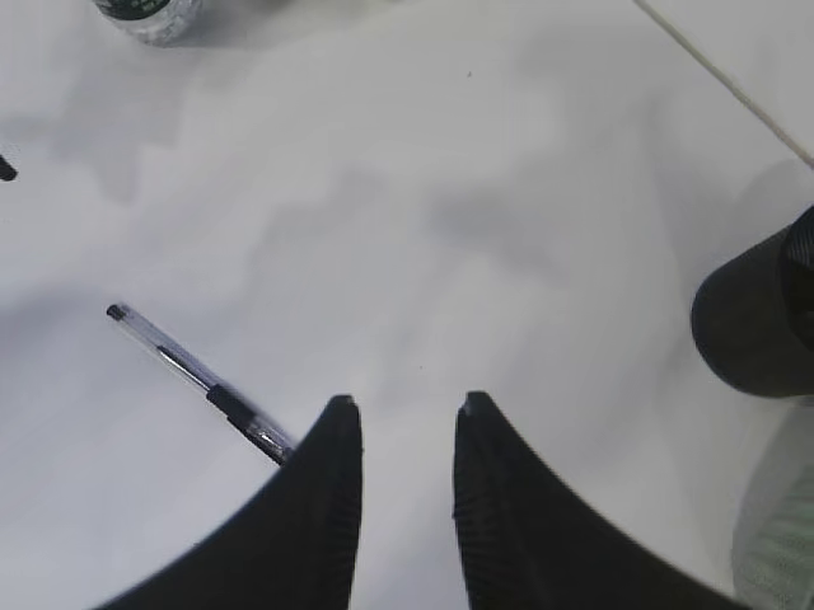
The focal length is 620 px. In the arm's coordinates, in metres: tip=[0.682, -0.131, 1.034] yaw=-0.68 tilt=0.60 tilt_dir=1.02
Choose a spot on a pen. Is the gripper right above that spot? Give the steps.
Pen: pixel (205, 388)
Spot straight below the gripper: (431, 394)
Error right in the image ≈ -0.133 m
Error up in the image ≈ 0.006 m
Image right, in the arm's axes = (cos(yaw), sin(yaw)) = (cos(-0.68), sin(-0.68)) = (0.778, -0.629)
Image up, in the arm's axes = (-sin(yaw), cos(yaw)) = (0.629, 0.778)
Move = error right * image right + error up * image up = -0.133 * (0.778, -0.629) + 0.006 * (0.629, 0.778) = (-0.100, 0.088) m
Goal = tip + move = (0.682, -0.131) + (-0.100, 0.088) = (0.582, -0.043) m
Distance to move = sqrt((-0.100)^2 + 0.088^2) = 0.133 m
Lined up (within 0.02 m)? 0.133 >= 0.02, so no
